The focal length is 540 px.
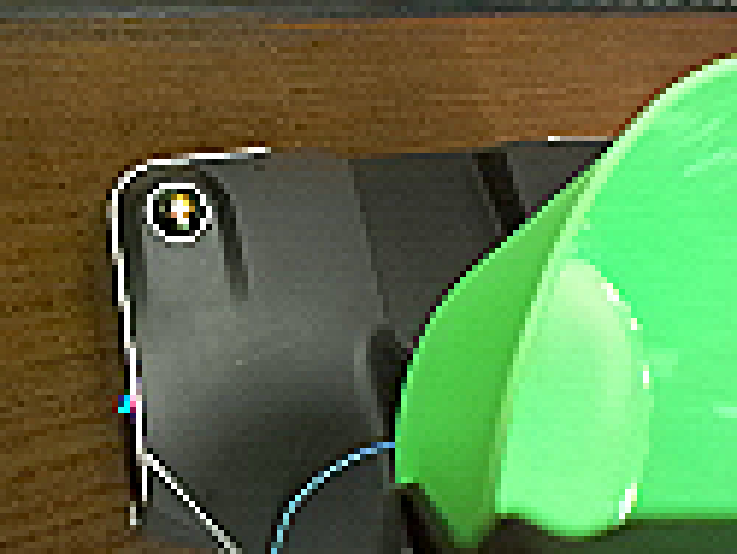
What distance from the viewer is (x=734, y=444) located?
0.627ft

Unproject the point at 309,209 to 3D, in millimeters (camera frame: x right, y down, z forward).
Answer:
(-56, -64, 502)

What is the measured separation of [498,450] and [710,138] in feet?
0.37

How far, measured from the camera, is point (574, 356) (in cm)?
18.5

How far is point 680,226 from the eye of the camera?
17.9 cm

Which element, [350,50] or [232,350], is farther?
[350,50]

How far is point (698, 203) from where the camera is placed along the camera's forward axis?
174 millimetres

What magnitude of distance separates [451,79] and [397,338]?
18.64 inches

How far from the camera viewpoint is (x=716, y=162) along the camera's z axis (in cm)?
16.5

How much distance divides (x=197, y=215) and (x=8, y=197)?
0.24 m

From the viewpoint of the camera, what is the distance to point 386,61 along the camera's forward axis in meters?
0.79

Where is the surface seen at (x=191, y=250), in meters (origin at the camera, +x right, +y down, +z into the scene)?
(-0.152, -0.023, 0.452)

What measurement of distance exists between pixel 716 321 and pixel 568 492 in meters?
0.08

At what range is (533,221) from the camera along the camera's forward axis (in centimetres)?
14.1

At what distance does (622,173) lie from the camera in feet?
0.53

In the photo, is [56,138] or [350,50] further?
[350,50]

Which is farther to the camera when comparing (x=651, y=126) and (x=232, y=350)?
(x=232, y=350)
